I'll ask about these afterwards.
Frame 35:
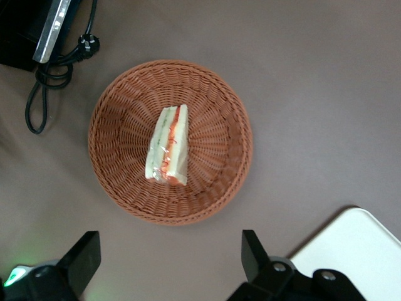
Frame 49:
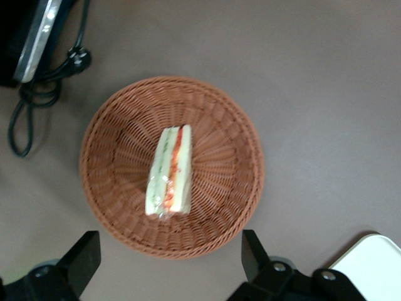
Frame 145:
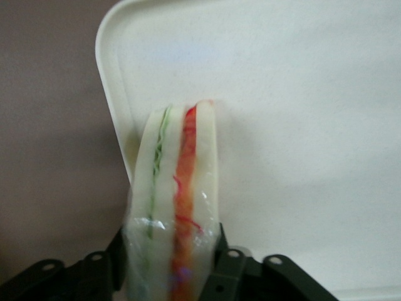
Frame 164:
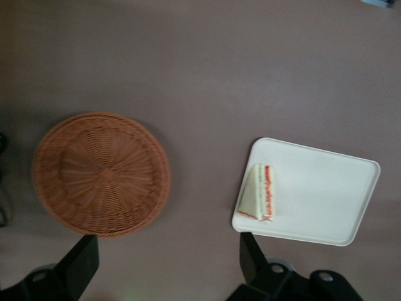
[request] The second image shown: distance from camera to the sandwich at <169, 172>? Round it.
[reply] Close to 0.34 m.
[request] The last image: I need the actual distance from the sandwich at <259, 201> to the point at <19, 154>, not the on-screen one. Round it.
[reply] Estimated: 0.57 m.
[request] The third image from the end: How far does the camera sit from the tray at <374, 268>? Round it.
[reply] It's 0.44 m away.
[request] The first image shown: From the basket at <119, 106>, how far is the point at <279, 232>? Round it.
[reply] My estimate is 0.40 m.
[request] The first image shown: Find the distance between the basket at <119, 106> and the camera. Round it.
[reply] I'd say 0.45 m.
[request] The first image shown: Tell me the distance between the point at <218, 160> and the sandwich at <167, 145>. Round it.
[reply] The distance is about 0.12 m.
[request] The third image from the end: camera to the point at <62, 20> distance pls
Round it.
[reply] About 0.40 m.
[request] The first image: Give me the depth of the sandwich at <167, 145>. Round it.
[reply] Roughly 0.38 m from the viewpoint.
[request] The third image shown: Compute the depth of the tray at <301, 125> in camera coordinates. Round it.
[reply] It's about 0.17 m away.
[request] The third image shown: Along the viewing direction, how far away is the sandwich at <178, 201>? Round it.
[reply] Approximately 0.13 m.
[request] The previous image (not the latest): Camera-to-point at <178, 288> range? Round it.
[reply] The camera is 0.12 m from the point at <178, 288>.
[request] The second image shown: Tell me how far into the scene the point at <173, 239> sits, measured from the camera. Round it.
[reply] About 0.42 m from the camera.
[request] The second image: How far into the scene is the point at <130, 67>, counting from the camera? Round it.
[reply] Close to 0.42 m.
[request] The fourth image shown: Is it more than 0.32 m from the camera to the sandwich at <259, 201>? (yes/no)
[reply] Yes
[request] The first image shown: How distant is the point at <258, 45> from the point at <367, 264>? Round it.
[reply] My estimate is 0.47 m.
